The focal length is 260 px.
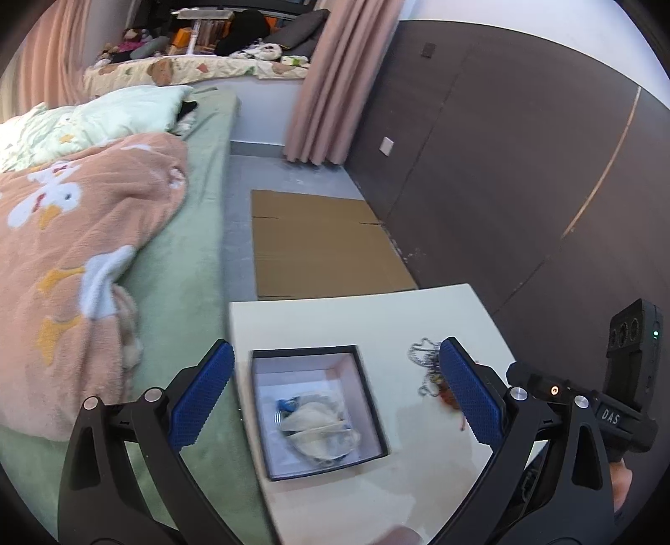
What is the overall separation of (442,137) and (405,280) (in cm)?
67.1

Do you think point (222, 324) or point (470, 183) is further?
point (470, 183)

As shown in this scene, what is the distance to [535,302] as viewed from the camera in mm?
613

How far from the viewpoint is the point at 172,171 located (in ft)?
1.31

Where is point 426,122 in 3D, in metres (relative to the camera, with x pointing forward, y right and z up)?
(1.019, 0.432, 0.688)

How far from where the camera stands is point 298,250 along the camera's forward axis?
1076mm

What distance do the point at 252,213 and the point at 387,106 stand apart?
0.99 m

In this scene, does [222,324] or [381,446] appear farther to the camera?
[222,324]

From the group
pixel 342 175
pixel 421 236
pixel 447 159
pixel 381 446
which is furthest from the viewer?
pixel 342 175

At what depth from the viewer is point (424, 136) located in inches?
41.13

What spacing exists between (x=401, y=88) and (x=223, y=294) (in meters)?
1.43

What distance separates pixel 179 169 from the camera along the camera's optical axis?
0.41 meters

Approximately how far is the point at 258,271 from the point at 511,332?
929 millimetres

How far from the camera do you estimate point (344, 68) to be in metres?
1.15

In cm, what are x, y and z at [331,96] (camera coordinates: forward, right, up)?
(128.5, -2.2, 102.4)

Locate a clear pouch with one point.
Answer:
(320, 424)

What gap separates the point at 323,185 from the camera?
5.037ft

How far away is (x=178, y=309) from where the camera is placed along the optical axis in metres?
0.27
